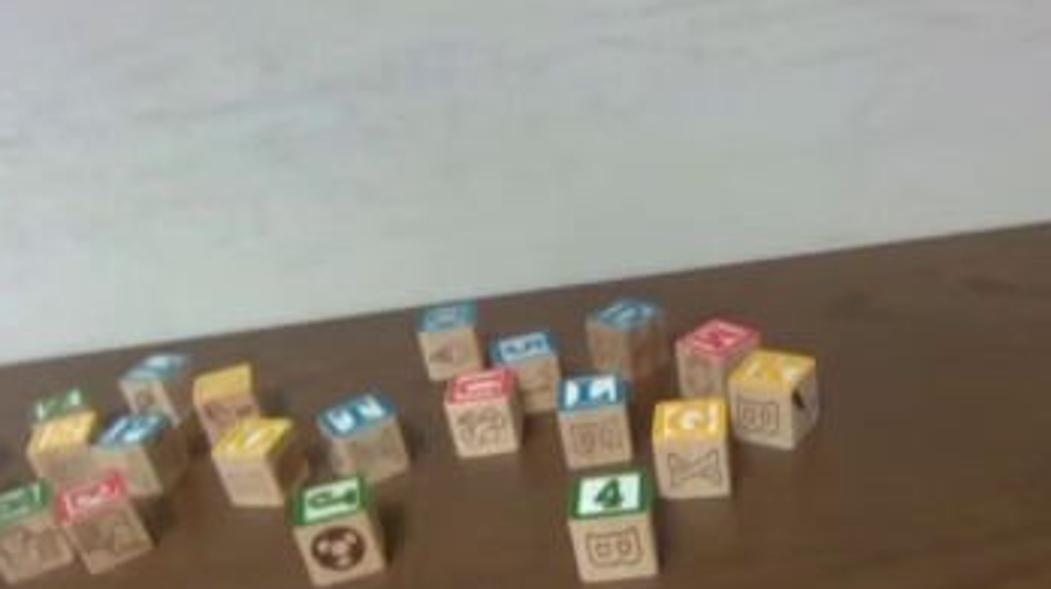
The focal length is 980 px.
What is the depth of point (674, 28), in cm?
54.7
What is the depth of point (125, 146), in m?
0.589
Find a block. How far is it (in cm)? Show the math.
Location: (614, 545)
Edges: (607, 474), (616, 577)
Apparent size = √((616 - 607)² + (577 - 474)²) = 103 px
Physical size ≈ 3.9 cm
Distance = focal length · physical size / apparent size = 980 · 3.9 / 103 = 37.1 cm
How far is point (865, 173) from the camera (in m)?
0.585
